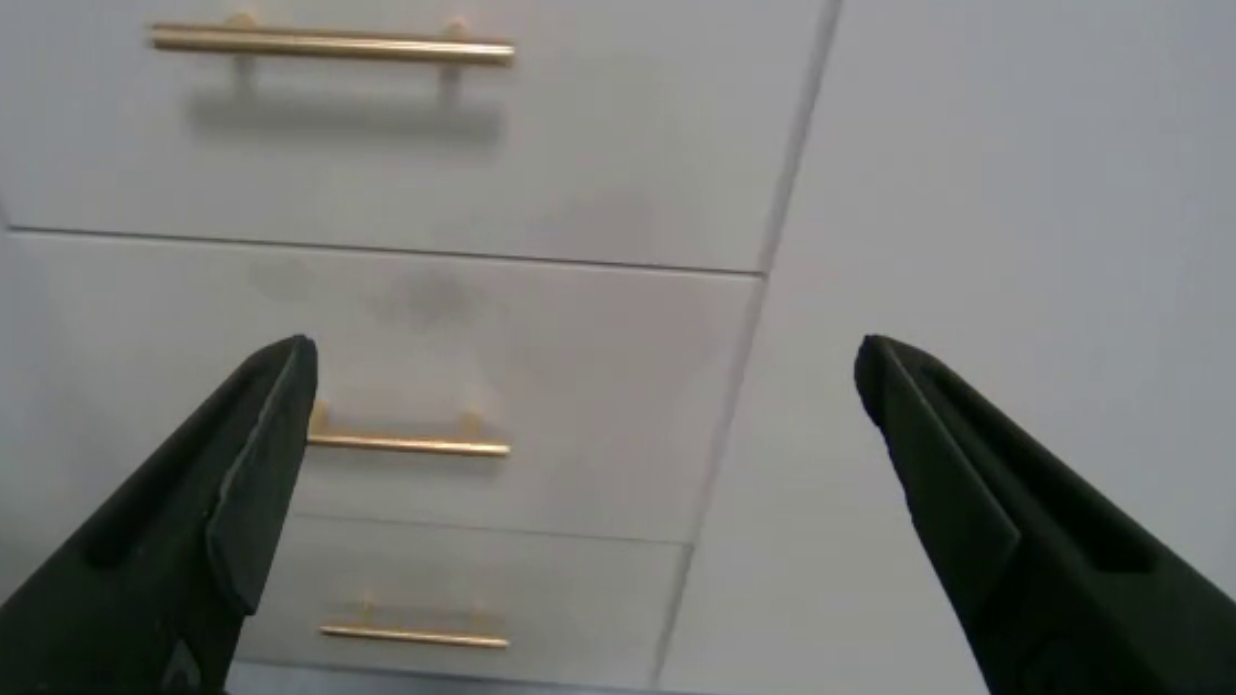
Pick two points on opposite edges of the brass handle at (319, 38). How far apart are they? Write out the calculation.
Actual size: about 14.2 cm
Edge pixels: (151, 30), (514, 49)
Size in pixels = sqrt((514 - 151)^2 + (49 - 30)^2) = 363 px
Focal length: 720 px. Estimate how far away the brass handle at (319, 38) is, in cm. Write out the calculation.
Distance = focal length * actual size / size in pixels = 720 * 14.2 / 363 = 28.2 cm
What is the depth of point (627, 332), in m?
0.397
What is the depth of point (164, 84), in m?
0.317
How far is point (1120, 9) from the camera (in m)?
0.278
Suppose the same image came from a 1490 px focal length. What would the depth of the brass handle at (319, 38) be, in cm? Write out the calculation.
Distance = focal length * actual size / size in pixels = 1490 * 14.2 / 363 = 58.3 cm
